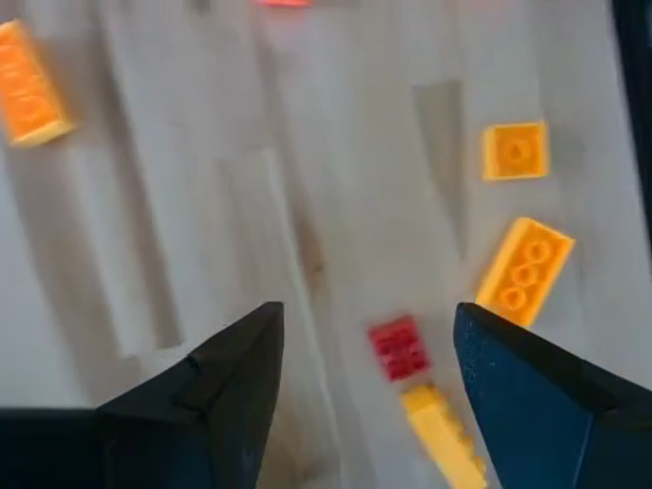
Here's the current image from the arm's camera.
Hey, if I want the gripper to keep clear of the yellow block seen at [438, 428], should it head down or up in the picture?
up
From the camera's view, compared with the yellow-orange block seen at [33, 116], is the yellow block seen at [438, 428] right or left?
right
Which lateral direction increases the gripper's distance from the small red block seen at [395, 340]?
left
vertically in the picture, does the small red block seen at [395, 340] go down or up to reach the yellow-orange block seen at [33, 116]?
up
